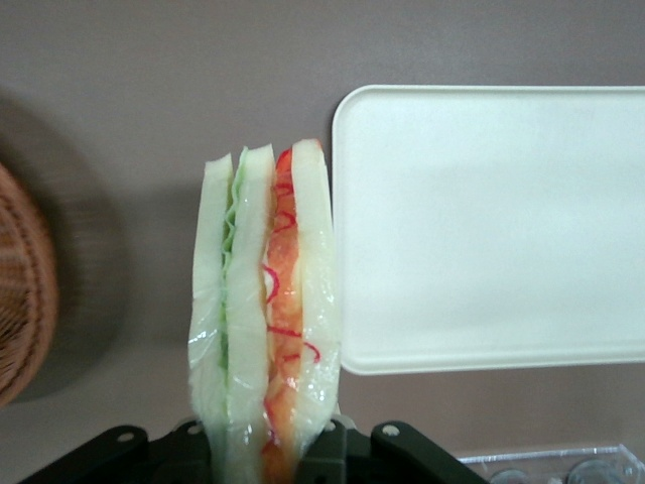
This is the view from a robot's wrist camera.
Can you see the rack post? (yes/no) no
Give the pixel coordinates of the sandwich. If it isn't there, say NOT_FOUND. (265, 314)
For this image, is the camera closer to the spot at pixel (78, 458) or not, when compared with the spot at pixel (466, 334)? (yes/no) yes
